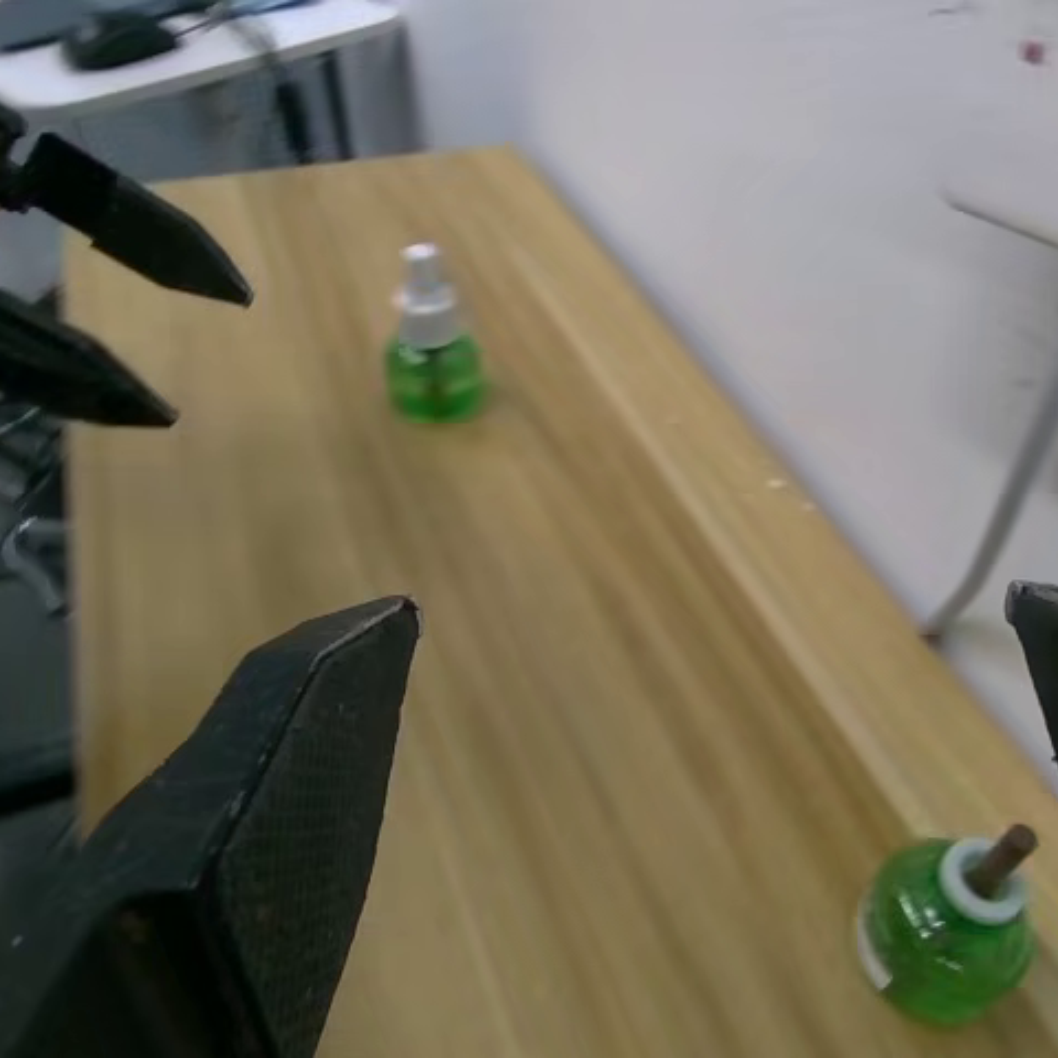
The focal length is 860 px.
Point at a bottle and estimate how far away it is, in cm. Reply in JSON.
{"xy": [433, 358], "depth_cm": 37.6}
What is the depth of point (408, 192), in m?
0.556
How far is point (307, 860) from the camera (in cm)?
7.0
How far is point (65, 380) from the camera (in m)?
0.224
